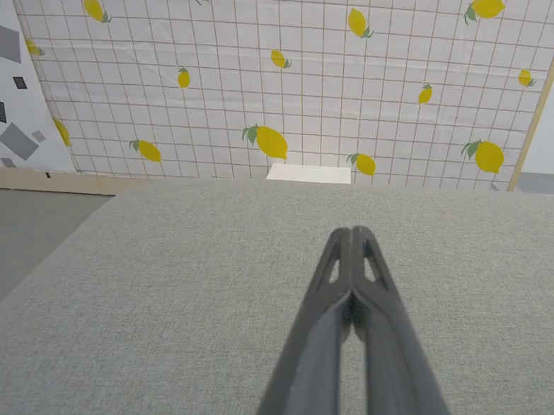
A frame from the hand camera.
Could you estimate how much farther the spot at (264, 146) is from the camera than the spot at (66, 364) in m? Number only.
0.72
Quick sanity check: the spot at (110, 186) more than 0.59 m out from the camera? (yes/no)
Yes
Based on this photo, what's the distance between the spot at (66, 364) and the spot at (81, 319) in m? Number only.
0.04
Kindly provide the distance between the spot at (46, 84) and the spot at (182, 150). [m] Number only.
0.36
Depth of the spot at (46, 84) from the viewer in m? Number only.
0.98
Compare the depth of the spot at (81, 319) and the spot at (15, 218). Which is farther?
spot at (15, 218)
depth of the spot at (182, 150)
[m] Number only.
1.03
